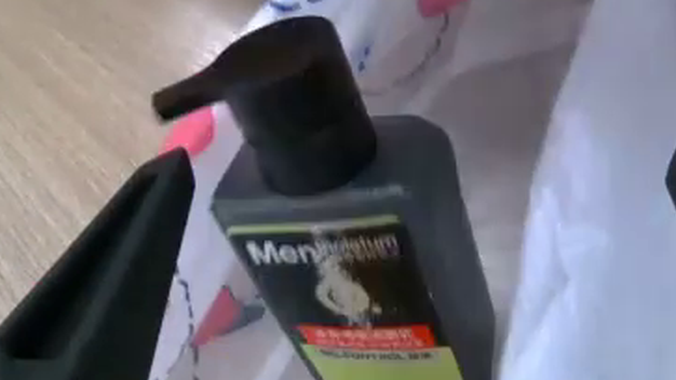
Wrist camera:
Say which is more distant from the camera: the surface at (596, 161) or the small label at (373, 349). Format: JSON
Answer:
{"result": "small label at (373, 349)"}
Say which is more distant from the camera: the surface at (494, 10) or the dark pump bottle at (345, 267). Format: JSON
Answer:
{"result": "surface at (494, 10)"}
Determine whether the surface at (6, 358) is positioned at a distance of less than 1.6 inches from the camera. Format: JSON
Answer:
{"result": false}
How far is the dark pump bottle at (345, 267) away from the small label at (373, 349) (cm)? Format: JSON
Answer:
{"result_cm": 3.6}
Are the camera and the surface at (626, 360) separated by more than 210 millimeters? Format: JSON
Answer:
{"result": false}
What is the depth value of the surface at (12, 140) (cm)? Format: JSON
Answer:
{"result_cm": 38.6}
